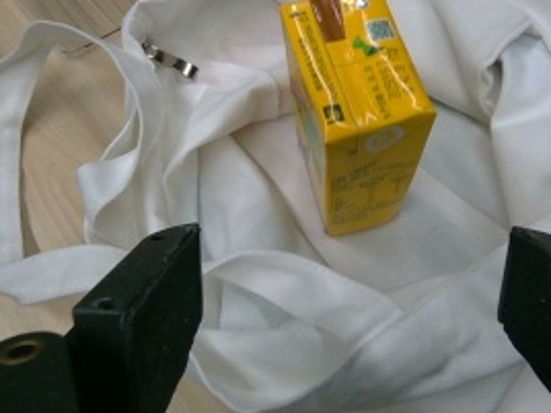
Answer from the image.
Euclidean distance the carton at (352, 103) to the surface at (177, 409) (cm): 16
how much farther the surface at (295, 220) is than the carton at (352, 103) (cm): 10
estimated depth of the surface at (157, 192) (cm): 23
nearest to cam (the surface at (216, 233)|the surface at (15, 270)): surface at (15, 270)
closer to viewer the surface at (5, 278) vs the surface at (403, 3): surface at (5, 278)
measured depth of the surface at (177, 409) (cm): 21
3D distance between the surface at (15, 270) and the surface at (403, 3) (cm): 25
